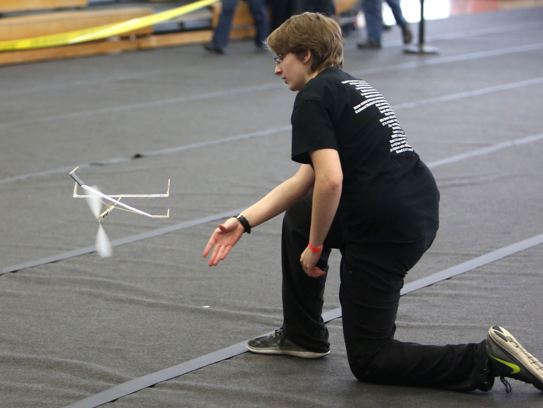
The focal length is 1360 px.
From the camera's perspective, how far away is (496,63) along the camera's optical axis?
46.3 ft

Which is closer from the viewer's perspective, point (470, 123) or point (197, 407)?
point (197, 407)

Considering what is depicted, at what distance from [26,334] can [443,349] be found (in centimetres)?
151

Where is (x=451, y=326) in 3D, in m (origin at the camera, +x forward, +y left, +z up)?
(4.32, -0.57, -0.39)

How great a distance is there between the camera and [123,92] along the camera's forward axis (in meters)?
12.6

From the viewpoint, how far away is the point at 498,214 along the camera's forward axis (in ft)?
20.9

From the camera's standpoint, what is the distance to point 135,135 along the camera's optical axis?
9708 mm

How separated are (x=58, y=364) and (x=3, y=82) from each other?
10.2 m

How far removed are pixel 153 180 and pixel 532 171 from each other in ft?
6.96

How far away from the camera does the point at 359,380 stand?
3735mm

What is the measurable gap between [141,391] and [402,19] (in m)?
13.3

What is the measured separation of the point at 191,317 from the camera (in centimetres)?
460

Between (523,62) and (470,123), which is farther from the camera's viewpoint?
(523,62)

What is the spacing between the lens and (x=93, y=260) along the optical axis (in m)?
5.64

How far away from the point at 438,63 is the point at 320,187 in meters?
11.4

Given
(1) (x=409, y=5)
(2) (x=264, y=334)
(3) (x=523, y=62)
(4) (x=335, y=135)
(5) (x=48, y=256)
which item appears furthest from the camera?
(1) (x=409, y=5)

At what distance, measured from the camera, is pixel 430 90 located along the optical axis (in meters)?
12.0

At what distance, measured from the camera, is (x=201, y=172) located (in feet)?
26.0

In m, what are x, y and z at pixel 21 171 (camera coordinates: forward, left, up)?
(8.13, 1.49, 0.19)

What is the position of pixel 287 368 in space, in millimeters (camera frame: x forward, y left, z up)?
(3929, -46, -474)

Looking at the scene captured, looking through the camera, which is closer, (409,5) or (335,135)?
(335,135)

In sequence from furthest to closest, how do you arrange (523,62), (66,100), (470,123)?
(523,62) > (66,100) > (470,123)

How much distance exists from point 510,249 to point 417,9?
19.4 metres
